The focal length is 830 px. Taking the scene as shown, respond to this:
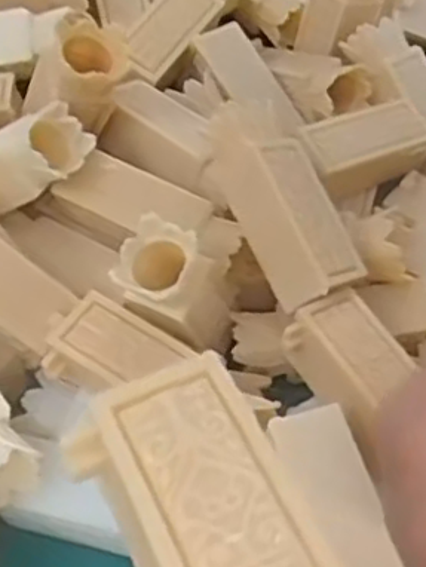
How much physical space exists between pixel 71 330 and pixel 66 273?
3.9 centimetres

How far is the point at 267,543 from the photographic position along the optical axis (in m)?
0.104

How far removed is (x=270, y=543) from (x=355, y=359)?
0.119 m

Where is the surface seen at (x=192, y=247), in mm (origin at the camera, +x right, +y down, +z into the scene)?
(-5, -10, 222)

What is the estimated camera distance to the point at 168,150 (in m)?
0.265

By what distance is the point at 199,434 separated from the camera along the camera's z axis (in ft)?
0.372

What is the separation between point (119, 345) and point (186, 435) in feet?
0.384

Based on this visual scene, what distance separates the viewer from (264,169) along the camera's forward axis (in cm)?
23.4

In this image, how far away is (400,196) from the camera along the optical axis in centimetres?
27.8

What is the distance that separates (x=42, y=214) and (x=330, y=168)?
97 mm

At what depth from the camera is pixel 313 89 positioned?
0.288m

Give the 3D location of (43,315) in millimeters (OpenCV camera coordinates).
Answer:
(-46, 8, 240)

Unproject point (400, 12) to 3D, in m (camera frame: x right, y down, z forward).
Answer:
(0.072, -0.105, 0.311)

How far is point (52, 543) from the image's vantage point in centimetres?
23.7

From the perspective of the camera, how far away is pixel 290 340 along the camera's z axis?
228mm

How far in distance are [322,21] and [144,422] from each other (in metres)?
0.228

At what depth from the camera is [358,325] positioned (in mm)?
226
